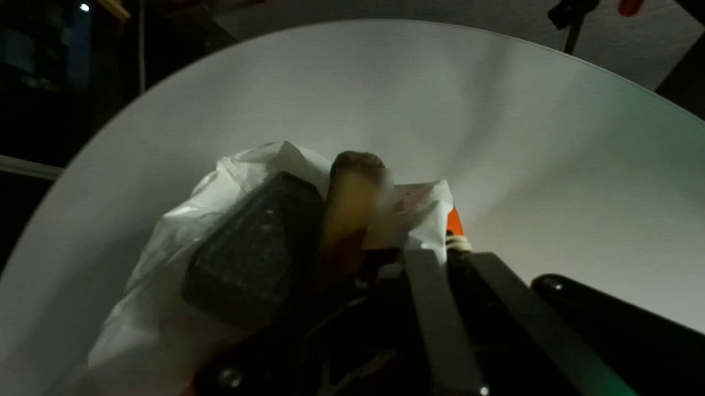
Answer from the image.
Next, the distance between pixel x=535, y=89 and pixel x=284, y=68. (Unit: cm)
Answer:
The distance is about 23.5 centimeters.
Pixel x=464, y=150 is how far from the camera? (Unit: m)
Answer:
0.329 meters.
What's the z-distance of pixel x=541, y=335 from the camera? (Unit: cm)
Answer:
The camera is 9.0 centimeters from pixel x=541, y=335.
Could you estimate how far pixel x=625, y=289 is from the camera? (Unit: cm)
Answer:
27.1 centimeters.
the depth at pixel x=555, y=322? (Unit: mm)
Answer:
Pixel x=555, y=322 sits about 95 millimeters away.
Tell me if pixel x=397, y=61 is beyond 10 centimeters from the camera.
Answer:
Yes.
